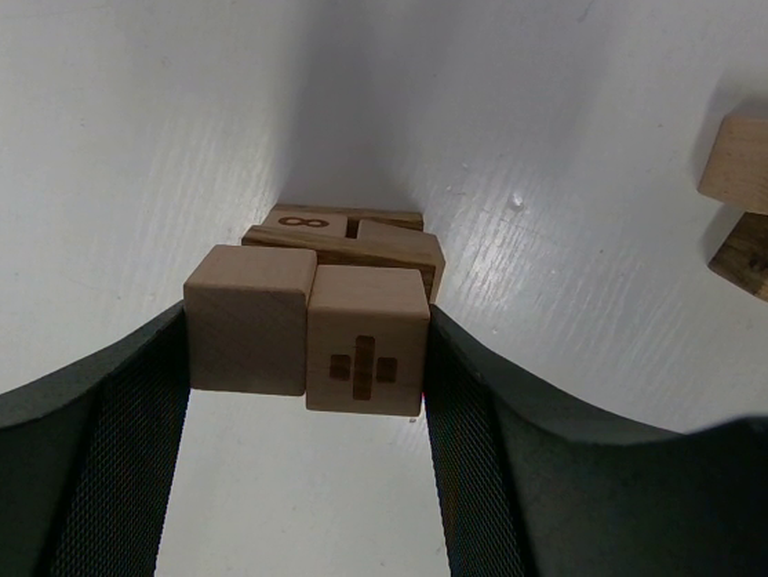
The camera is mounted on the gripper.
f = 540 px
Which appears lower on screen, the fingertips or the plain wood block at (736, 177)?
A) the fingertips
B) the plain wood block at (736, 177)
A) the fingertips
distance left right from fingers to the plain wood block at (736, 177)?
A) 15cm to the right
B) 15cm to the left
A) 15cm to the right
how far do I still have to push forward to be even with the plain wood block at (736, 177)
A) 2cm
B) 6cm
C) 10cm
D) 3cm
B) 6cm
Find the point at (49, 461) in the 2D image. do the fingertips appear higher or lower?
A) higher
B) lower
A) higher
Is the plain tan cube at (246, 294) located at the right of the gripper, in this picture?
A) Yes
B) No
B) No
